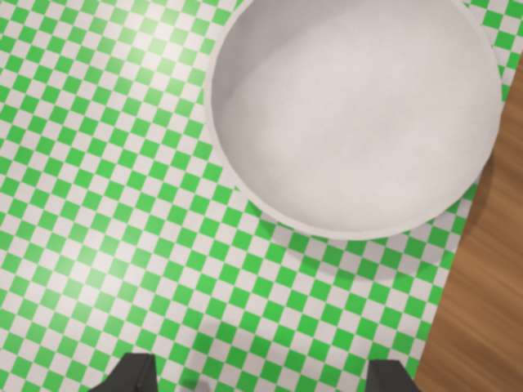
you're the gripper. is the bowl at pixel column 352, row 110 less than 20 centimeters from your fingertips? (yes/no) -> Yes
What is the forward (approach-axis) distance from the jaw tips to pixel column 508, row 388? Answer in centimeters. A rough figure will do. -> Estimated 2 centimeters.
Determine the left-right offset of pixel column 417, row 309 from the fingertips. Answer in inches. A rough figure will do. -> Roughly 3 inches right for pixel column 417, row 309.
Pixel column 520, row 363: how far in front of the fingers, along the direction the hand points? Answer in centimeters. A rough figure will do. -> Roughly 2 centimeters.
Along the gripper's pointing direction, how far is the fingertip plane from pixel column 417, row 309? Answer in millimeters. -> Roughly 32 millimeters.
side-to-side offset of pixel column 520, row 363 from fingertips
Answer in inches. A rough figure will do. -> About 4 inches right, I think.
